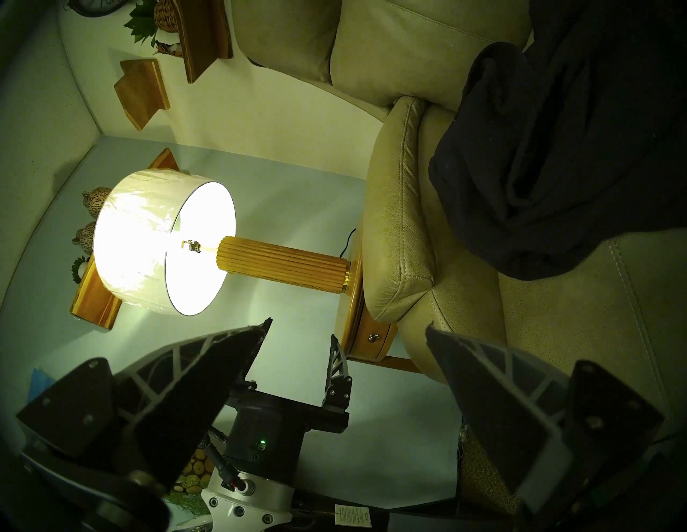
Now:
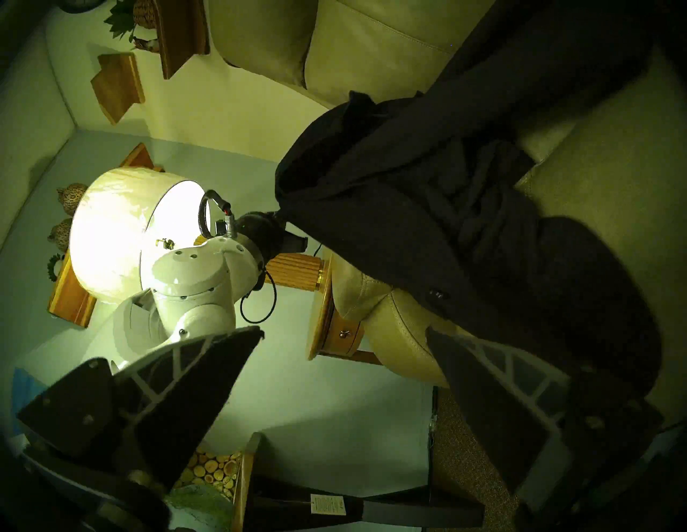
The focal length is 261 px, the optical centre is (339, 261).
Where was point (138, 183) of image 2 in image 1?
[164, 184]
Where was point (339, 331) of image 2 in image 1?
[368, 334]
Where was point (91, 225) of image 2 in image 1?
[116, 226]
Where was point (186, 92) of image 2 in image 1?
[210, 97]
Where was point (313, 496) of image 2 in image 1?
[337, 506]
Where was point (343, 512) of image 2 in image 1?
[368, 524]
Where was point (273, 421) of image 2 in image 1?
hidden
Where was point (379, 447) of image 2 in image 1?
[406, 458]
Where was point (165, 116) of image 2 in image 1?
[191, 122]
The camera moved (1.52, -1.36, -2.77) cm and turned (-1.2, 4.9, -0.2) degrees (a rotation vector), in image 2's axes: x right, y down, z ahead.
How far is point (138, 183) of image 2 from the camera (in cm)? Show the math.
In image 1: (164, 184)
Lens distortion: too large to triangulate
Estimated depth ≈ 67.3 cm
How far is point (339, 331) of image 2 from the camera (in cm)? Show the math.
In image 1: (368, 334)
Lens distortion: small
Corrected for the turn = (368, 334) rotated by (1.2, -4.9, 0.2) degrees = (345, 328)
Disparity in x = 345 − 339 = 6 px, too small to triangulate
Estimated depth ≈ 68.6 cm
